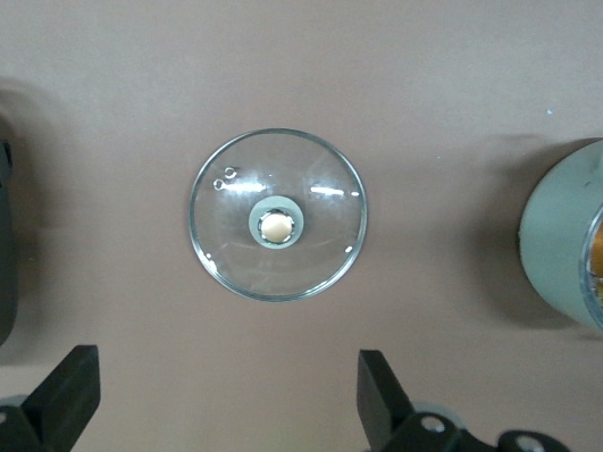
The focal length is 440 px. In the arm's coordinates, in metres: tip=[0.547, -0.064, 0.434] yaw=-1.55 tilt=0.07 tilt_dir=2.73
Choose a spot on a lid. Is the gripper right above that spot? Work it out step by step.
Lid: at (279, 201)
Where the gripper would land: (258, 205)
Error right in the picture ≈ 0.028 m
Error up in the picture ≈ 0.005 m
Picture right, in the arm's axes = (cos(yaw), sin(yaw)) = (cos(-1.55), sin(-1.55)) = (0.021, -1.000)
Picture up, in the arm's axes = (-sin(yaw), cos(yaw)) = (1.000, 0.021)
Move = error right × picture right + error up × picture up = 0.028 × (0.021, -1.000) + 0.005 × (1.000, 0.021) = (0.006, -0.028) m
New position = tip + move = (0.547, -0.064) + (0.006, -0.028) = (0.553, -0.092) m
Distance to move = √(0.006² + (-0.028)²) = 0.029 m
Lined up (within 0.02 m)? 0.029 ≥ 0.02, so no
